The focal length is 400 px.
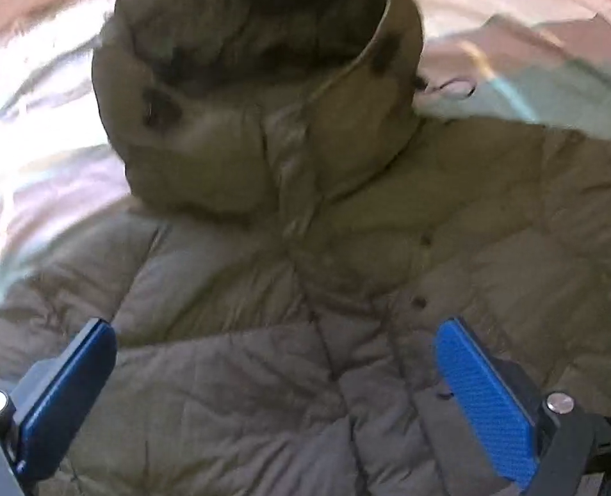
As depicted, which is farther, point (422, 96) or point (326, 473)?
point (422, 96)

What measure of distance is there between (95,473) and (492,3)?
72.5cm

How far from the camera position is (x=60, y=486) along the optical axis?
19.8 centimetres

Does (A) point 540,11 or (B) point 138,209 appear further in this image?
(A) point 540,11

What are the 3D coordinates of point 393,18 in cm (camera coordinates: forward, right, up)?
(28.1, 7.7, 18.8)

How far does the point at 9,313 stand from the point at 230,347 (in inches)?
7.92

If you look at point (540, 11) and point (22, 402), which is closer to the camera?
point (22, 402)

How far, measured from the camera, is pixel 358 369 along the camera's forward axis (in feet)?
0.812

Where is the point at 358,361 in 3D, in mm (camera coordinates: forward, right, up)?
(250, 35, -75)

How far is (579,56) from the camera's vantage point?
0.385 meters

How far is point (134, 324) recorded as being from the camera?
0.262 metres

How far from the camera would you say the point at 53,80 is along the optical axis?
49.8 centimetres

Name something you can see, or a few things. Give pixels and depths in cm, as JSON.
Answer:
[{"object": "bed", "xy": [19, 160], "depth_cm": 40.5}]

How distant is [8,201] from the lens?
0.369 metres

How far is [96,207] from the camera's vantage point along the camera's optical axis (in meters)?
0.337

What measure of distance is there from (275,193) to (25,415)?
0.793 feet

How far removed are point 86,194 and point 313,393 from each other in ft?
0.953

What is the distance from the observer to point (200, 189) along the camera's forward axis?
0.952 ft
